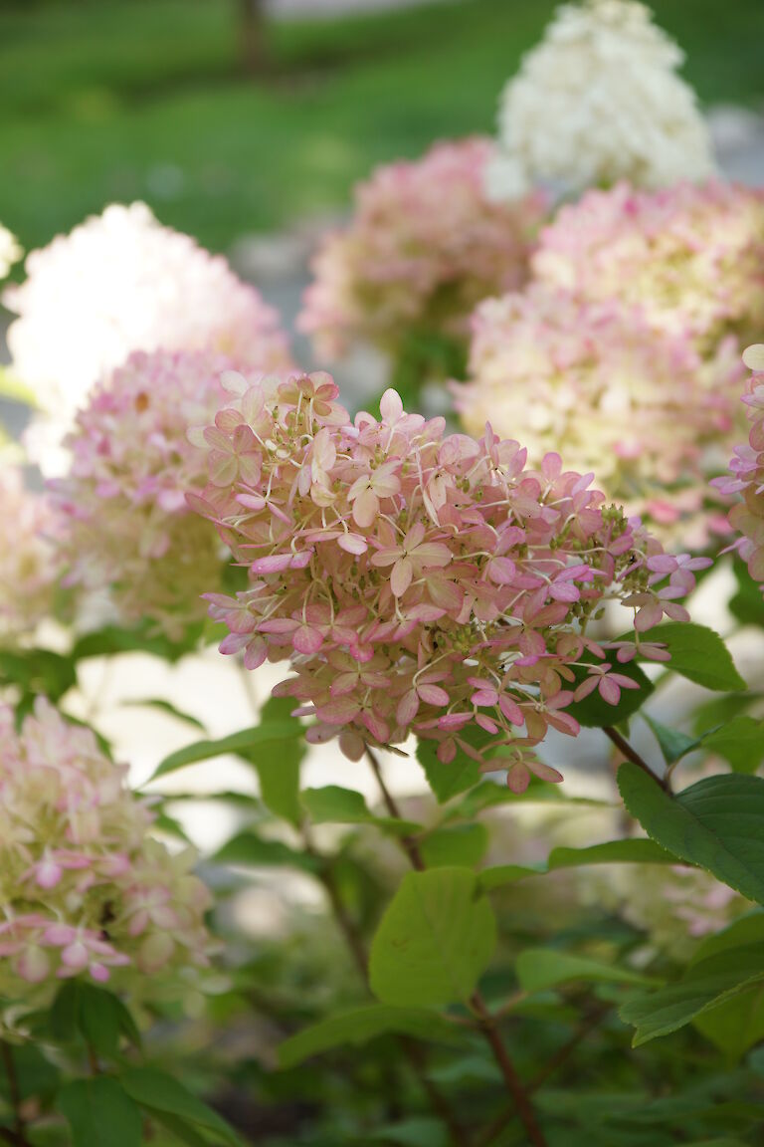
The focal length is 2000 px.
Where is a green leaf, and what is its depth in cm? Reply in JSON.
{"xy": [581, 858], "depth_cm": 72.5}
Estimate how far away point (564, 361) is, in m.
0.897
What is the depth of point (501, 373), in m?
0.916
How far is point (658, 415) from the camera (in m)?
0.898
